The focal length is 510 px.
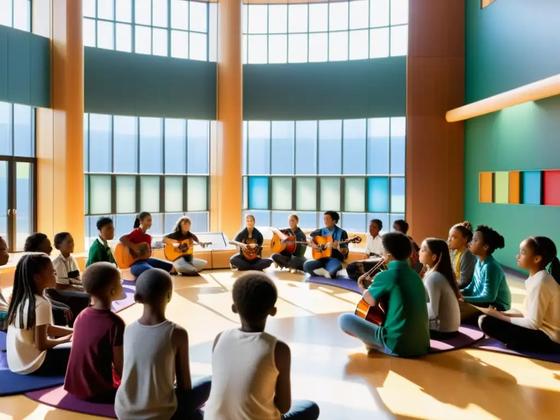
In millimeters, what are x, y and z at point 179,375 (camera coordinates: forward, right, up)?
(2932, -575, -942)

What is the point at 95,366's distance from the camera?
3285 millimetres

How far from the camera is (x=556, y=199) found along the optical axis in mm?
7883

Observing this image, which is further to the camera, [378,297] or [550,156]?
[550,156]

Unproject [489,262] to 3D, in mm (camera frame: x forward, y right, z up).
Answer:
(5418, 2207, -550)

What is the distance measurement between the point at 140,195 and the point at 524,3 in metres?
8.63

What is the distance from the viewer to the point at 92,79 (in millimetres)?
10914

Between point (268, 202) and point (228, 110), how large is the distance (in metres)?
2.60

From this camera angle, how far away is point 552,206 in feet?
26.8

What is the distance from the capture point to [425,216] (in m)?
11.2

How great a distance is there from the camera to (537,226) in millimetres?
8516

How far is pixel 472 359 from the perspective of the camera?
15.3 ft

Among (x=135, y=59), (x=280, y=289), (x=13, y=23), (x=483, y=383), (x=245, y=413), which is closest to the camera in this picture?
(x=245, y=413)

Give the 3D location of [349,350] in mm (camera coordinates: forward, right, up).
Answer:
(4945, 665, -1353)

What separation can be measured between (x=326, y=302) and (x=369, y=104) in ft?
21.3

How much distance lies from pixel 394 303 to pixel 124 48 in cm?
1022

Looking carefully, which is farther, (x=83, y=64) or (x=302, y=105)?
(x=302, y=105)

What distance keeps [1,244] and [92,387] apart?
193cm

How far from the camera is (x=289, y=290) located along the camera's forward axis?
8070 millimetres

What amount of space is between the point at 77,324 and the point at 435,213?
9.18 m

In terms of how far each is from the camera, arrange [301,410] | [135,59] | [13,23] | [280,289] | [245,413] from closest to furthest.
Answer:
[245,413] < [301,410] < [280,289] < [13,23] < [135,59]

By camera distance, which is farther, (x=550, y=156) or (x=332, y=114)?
(x=332, y=114)

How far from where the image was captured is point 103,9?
38.3ft
